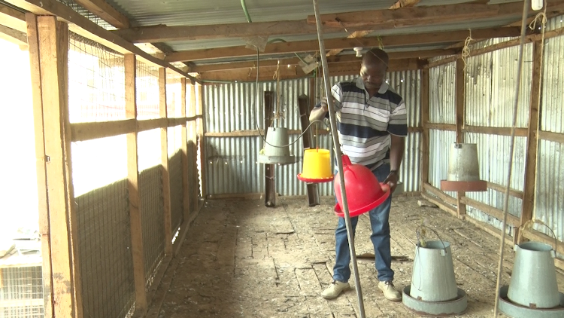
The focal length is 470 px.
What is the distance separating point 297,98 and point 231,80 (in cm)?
131

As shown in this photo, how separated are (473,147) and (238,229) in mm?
3466

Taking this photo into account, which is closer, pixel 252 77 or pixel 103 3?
pixel 103 3

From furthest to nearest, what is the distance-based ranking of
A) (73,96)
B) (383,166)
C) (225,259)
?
(225,259) > (383,166) > (73,96)

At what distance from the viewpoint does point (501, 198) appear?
611 centimetres

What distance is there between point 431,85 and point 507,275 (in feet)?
16.0

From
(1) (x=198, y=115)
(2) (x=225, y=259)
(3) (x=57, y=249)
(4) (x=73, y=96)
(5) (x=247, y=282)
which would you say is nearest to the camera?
(3) (x=57, y=249)

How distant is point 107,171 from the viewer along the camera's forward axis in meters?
3.47

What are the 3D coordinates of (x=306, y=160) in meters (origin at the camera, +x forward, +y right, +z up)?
(4.55, 0.24, -0.02)

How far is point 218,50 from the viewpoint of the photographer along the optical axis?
17.9 ft

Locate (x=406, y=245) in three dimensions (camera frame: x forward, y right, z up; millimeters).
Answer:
(5703, 1507, -1043)

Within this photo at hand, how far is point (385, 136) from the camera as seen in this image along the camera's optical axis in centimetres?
369

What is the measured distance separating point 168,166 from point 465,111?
4535 mm

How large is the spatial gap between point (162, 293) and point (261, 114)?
5.37 meters

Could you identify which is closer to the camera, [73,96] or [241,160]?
[73,96]

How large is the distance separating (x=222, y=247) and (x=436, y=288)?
302 cm

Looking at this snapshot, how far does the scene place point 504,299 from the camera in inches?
142

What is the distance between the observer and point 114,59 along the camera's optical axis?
12.7ft

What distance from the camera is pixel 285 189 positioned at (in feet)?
30.4

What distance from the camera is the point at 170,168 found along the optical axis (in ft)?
19.7

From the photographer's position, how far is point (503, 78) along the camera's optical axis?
19.5ft

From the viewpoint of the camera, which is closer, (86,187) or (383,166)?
(86,187)

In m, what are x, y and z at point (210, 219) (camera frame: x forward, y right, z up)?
(7.58, -1.16, -0.97)
